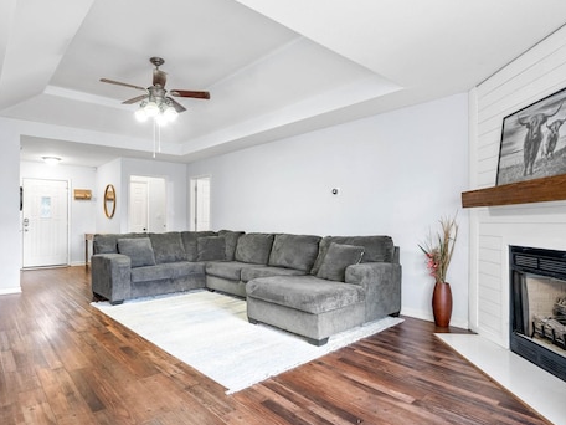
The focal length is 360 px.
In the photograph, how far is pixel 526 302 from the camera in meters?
3.05

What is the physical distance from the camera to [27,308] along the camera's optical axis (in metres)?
4.16

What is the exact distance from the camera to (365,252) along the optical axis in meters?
4.19

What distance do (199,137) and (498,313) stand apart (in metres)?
5.34

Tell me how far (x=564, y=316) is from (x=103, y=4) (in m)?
4.21

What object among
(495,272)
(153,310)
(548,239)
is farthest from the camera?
(153,310)

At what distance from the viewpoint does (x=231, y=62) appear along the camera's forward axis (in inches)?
155

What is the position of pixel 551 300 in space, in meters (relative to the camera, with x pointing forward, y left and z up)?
(2.86, -2.02, -0.67)

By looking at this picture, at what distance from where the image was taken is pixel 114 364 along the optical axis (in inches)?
103

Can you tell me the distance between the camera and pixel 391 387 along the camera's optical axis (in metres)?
2.42

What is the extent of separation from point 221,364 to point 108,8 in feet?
9.72

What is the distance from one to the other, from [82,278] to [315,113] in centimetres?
519

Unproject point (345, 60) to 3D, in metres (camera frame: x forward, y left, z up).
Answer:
(3.66, -0.61, 1.52)

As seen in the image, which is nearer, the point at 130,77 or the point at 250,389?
the point at 250,389

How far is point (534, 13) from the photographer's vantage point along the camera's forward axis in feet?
8.19

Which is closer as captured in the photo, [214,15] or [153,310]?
[214,15]

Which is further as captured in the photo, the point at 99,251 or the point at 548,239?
the point at 99,251

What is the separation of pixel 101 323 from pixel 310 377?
2.39 m

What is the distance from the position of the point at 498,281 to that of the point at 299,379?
6.75 feet

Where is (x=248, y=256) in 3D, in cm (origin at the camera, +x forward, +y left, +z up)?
(540, 54, -68)

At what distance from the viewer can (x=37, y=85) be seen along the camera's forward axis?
3.90 metres

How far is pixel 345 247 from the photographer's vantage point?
13.2 ft

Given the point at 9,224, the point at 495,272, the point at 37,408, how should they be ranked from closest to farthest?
1. the point at 37,408
2. the point at 495,272
3. the point at 9,224
